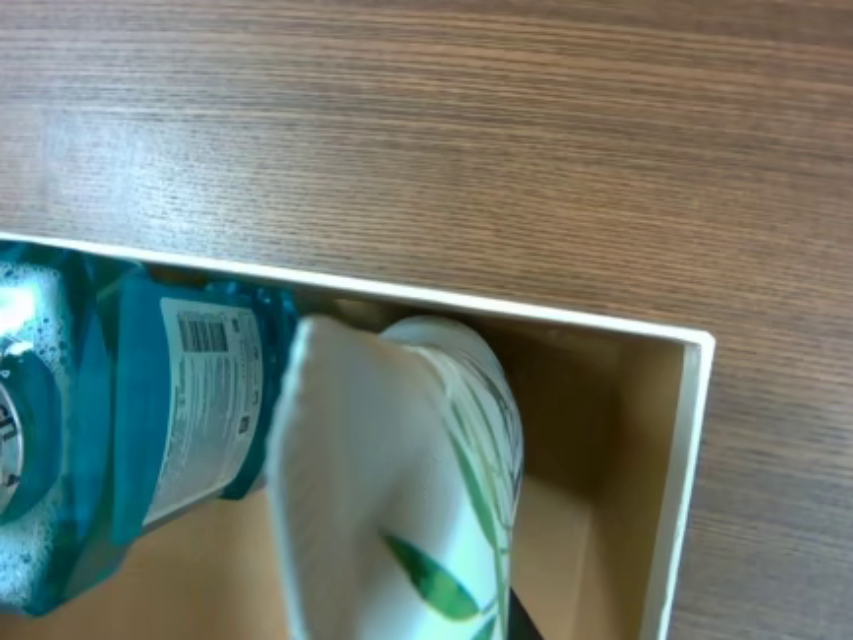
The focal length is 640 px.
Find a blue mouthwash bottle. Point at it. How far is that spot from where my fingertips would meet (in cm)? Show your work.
Where the fingertips would meet: pixel (434, 586), depth ~ 9.5 cm
Blue mouthwash bottle: pixel (97, 367), depth ~ 12.4 cm
Ahead = object depth - fingertip depth = 12.4 - 9.5 = 2.9 cm
Right of the fingertips ~ -6.6 cm
Down from the fingertips ~ -3.2 cm
Distance = sqrt(ahead**2 + right**2 + down**2) = sqrt(2.9**2 + (-6.6)**2 + (-3.2)**2) = 7.9 cm
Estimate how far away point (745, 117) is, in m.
0.228
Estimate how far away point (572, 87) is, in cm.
23.5
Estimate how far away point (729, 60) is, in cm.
22.9
